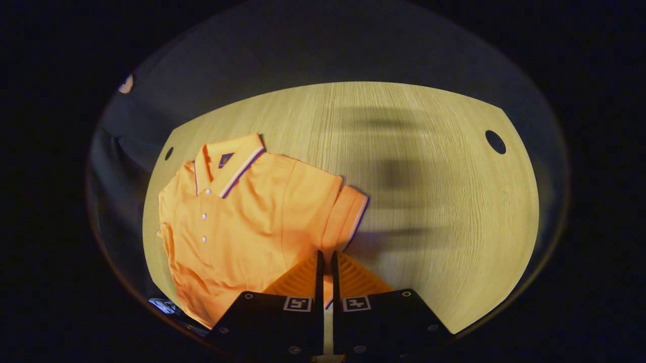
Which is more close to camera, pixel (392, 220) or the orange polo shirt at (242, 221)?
Pixel (392, 220)

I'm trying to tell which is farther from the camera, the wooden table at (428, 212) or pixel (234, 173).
Pixel (234, 173)

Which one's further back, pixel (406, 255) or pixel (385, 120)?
Pixel (385, 120)

